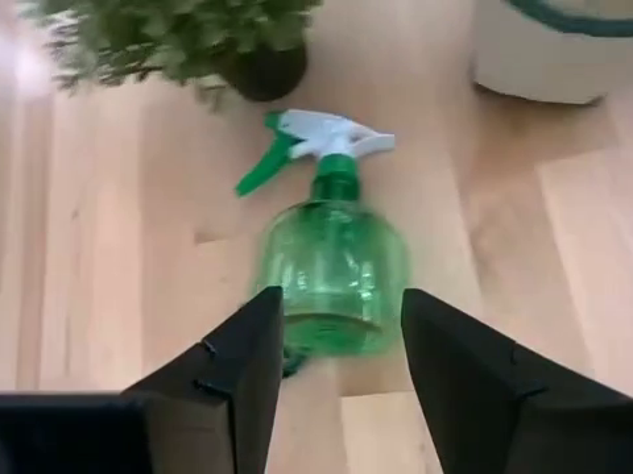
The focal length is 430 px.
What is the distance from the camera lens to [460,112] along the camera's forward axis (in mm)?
281

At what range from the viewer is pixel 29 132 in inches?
15.10

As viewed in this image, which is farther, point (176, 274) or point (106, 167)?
point (106, 167)

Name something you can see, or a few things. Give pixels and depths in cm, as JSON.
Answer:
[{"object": "green spray bottle", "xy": [336, 257], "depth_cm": 19.9}]

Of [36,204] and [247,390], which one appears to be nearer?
[247,390]

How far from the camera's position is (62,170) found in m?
0.363

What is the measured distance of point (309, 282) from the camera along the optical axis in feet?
0.633

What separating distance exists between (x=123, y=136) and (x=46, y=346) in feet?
0.588

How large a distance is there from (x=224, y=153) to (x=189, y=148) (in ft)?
0.106

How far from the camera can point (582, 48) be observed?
0.190 m

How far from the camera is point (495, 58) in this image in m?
0.239

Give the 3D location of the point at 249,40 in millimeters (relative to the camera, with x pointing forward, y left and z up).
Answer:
(196, 31, 91)

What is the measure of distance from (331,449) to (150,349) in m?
0.144

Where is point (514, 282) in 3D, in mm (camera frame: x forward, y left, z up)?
(250, -115, -26)

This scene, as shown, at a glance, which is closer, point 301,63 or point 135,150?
point 301,63

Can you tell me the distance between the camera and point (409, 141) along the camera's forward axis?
0.286 m

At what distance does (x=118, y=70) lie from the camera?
206mm

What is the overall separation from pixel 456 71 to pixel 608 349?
0.627 ft
